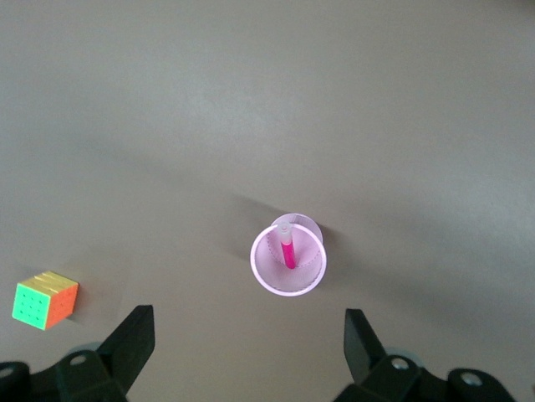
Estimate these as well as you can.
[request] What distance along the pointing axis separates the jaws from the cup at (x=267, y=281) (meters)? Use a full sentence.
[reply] The gripper's remaining advance to be level with the cup at (x=267, y=281) is 0.230 meters.
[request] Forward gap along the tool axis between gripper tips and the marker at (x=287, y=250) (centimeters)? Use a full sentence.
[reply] The marker at (x=287, y=250) lies ahead of the gripper tips, along the gripper axis, by 24.2 centimeters.
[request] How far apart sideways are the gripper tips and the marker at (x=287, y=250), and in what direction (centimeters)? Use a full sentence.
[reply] To line the gripper up with the marker at (x=287, y=250), it needs to move 3.1 centimeters to the right.
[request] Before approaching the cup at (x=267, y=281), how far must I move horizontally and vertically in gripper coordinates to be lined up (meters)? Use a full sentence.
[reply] The alignment correction needed for the cup at (x=267, y=281) in gripper coordinates is 0.006 meters to the right and 0.053 meters down.
